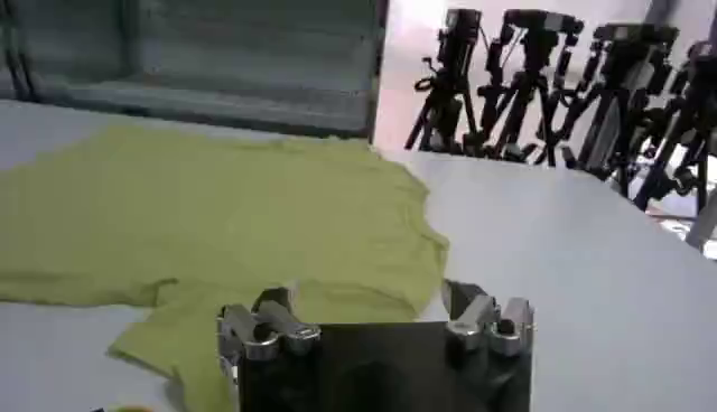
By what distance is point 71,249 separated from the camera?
0.316 meters

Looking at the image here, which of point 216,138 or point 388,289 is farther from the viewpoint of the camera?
point 216,138

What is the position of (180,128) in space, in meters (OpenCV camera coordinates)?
(-0.324, -0.151, 0.657)

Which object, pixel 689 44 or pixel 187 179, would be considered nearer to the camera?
pixel 187 179

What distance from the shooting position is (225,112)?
112.3cm

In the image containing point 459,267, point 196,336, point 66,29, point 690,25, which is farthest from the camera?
point 690,25

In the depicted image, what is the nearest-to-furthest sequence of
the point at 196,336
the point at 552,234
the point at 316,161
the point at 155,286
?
the point at 196,336 → the point at 155,286 → the point at 552,234 → the point at 316,161

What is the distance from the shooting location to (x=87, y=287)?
277 millimetres

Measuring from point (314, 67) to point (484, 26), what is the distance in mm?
710

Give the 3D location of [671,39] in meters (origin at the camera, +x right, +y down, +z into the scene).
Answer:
(0.842, -0.473, 1.003)

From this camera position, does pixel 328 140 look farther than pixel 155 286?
Yes

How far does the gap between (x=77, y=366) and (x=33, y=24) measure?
4.019 feet

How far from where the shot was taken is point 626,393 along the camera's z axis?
24.6 cm

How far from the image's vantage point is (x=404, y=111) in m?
1.513

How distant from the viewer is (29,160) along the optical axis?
46.4 cm

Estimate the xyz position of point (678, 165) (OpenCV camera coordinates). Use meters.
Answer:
(1.044, -0.159, 1.215)

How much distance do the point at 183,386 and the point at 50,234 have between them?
22.7 cm

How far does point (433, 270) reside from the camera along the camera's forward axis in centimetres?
34.6

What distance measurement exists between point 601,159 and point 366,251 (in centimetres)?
124.2

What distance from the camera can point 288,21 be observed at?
1339mm

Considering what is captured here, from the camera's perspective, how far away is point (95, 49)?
123.4 cm

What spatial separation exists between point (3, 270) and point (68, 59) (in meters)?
1.171

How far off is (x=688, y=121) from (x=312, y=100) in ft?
4.089
